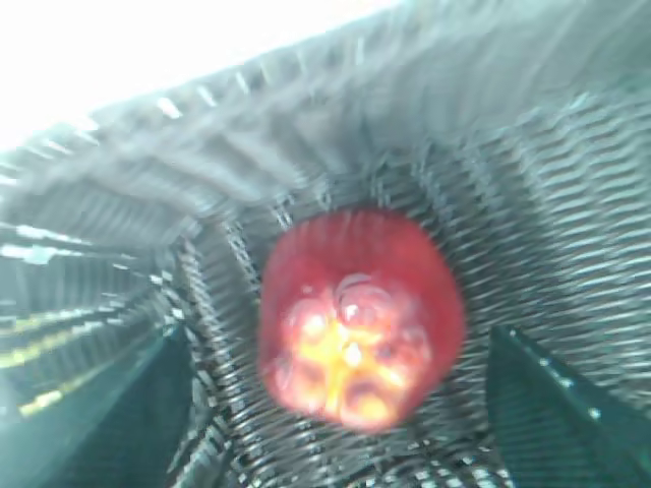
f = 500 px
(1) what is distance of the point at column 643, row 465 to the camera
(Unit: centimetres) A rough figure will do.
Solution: Estimated at 7 centimetres.
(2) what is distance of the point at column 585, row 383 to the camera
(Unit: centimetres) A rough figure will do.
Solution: Estimated at 9 centimetres.
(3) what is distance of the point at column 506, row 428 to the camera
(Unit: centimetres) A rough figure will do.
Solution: Estimated at 11 centimetres.
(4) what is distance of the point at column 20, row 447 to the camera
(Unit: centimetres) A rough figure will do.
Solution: Estimated at 7 centimetres.
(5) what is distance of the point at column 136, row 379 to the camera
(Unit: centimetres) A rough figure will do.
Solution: Estimated at 9 centimetres.
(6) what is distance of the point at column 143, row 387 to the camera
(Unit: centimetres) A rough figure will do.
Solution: Estimated at 10 centimetres.
